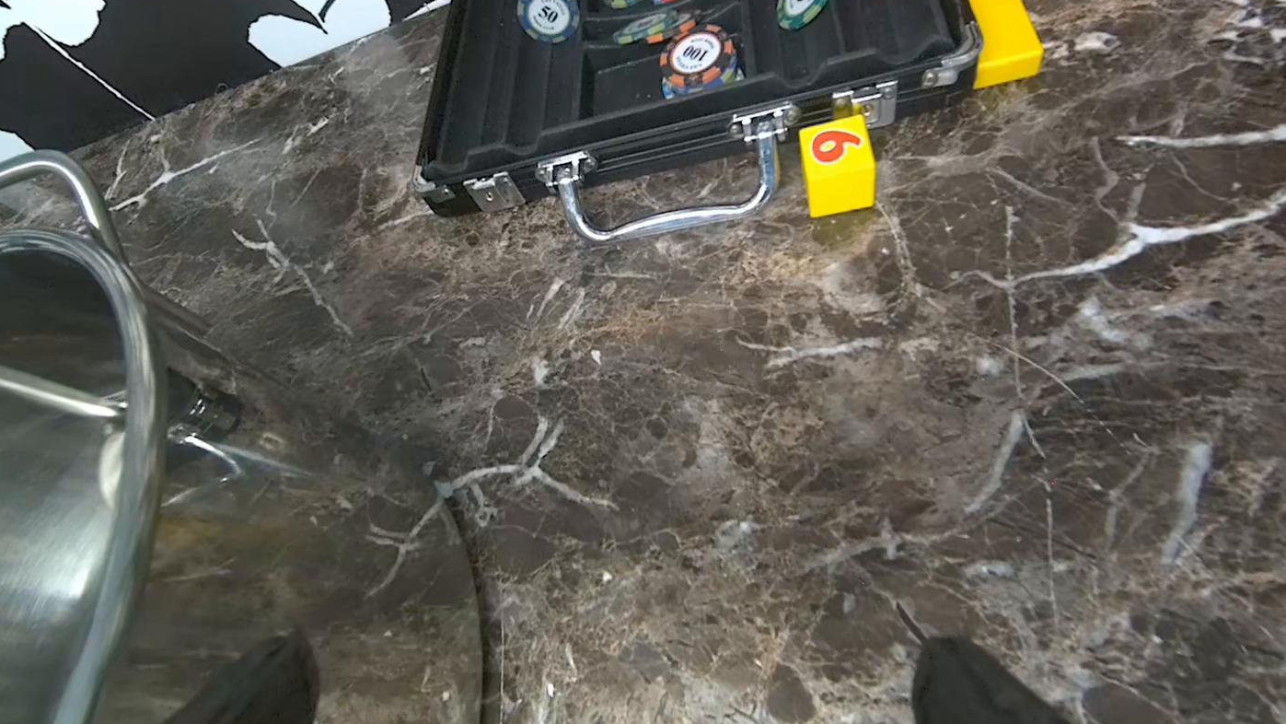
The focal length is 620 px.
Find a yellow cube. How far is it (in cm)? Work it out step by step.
Position in the image: (839, 164)
Edge pixels: (804, 171), (875, 159)
Apparent span = √((875 - 804)² + (171 - 159)²) = 72 px
Physical span ≈ 2.9 cm
Distance from the camera = focal length · physical span / apparent span = 620 · 2.9 / 72 = 25.0 cm
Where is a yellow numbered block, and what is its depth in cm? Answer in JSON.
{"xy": [1011, 56], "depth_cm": 27.0}
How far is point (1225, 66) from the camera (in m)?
0.259
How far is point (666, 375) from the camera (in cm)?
28.1
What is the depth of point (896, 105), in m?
0.277
